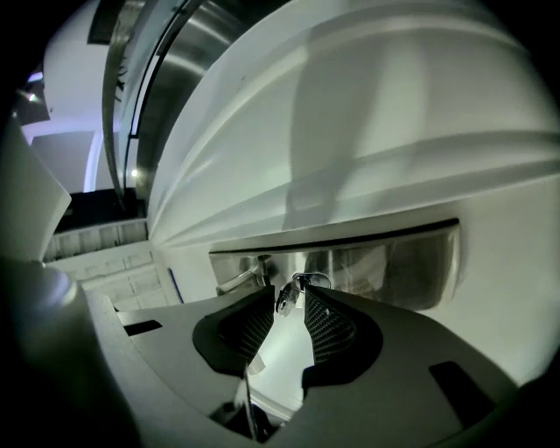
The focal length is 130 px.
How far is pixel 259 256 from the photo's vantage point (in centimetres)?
14.4

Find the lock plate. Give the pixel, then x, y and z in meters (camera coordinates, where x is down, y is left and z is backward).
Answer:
(385, 266), at (0.031, -0.073, -0.077)

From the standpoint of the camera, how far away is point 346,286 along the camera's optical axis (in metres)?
0.10

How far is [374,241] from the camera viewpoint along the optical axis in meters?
0.08

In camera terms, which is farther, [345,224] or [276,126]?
[345,224]

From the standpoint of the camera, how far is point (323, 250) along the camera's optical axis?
10.3 centimetres

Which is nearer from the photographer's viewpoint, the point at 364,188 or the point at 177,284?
the point at 364,188

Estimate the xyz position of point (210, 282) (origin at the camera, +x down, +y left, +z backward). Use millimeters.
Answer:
(136, 165, -267)

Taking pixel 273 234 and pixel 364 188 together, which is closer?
pixel 364 188

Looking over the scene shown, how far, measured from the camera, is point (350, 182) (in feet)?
0.21

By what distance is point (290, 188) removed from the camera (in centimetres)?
8.4

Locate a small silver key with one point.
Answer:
(283, 299)

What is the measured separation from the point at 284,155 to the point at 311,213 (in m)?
0.04

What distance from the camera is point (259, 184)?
95 millimetres

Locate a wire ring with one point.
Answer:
[311, 279]

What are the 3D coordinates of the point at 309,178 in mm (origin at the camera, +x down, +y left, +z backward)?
(-27, -16, -76)

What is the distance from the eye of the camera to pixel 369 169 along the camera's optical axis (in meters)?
0.06

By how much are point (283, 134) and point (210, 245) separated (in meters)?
0.23

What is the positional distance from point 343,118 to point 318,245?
9.3 cm

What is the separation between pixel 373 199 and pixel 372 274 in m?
0.06
